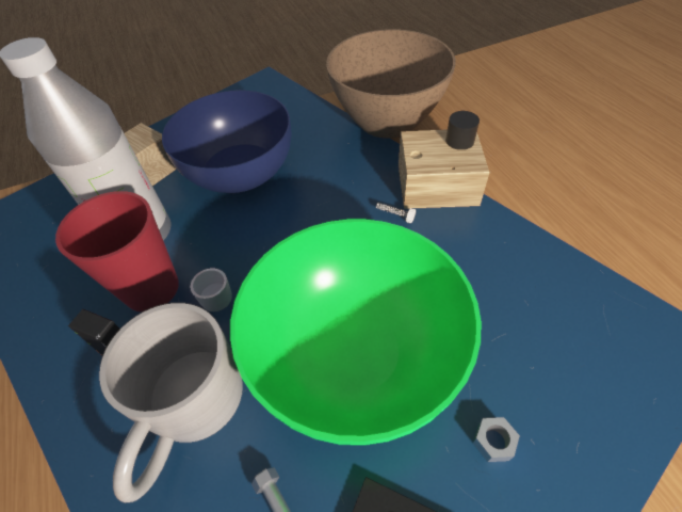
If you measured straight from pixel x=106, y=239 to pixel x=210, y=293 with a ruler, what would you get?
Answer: 10 cm
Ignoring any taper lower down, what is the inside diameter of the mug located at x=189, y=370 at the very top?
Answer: 7 cm
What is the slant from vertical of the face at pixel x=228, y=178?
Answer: 8°
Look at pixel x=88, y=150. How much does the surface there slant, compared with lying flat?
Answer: 90°
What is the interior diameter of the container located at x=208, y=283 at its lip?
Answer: 3 cm
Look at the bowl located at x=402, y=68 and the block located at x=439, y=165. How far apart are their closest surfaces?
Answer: 2 cm
